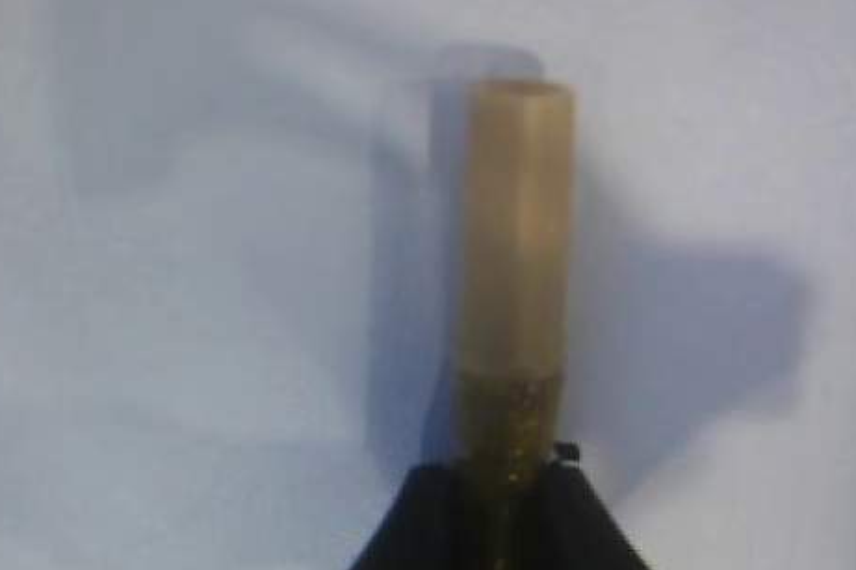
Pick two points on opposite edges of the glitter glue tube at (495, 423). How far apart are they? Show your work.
Physical span ≈ 1.2 cm
Endpoints: (459, 421), (552, 427)
Span in the image = sqrt((552 - 459)^2 + (427 - 421)^2) = 93 px
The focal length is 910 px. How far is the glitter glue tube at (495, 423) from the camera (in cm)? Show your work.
Distance = focal length * physical span / span in the image = 910 * 1.2 / 93 = 11.7 cm
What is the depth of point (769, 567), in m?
0.132
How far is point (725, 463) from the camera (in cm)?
12.5
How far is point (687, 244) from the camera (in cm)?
11.3
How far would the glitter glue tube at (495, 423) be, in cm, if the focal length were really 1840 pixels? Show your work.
Distance = focal length * physical span / span in the image = 1840 * 1.2 / 93 = 23.7 cm
